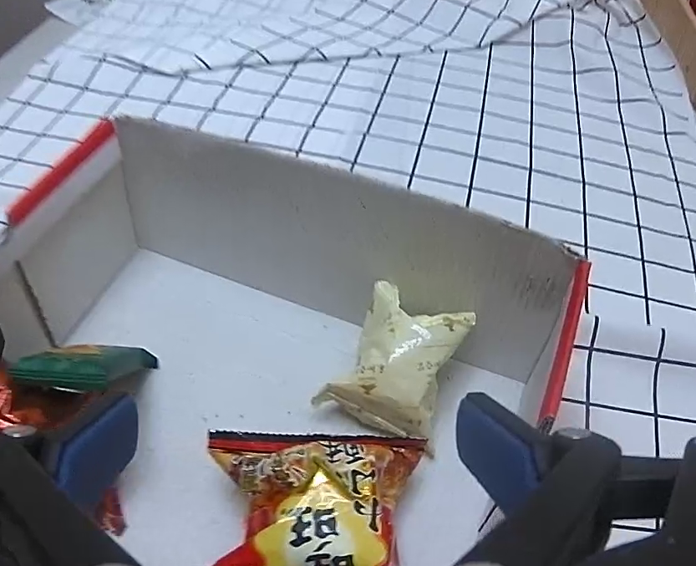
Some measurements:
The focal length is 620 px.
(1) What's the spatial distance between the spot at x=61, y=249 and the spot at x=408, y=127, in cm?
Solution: Approximately 32.3 cm.
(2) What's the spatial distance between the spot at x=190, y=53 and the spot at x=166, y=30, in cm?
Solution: Approximately 8.9 cm.
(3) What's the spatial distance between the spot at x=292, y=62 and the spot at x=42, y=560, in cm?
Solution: Approximately 59.8 cm.
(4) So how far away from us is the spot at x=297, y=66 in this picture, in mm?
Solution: Roughly 599 mm.
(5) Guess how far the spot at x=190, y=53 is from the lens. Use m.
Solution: Somewhere near 0.587 m.
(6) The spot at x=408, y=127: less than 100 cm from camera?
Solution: yes
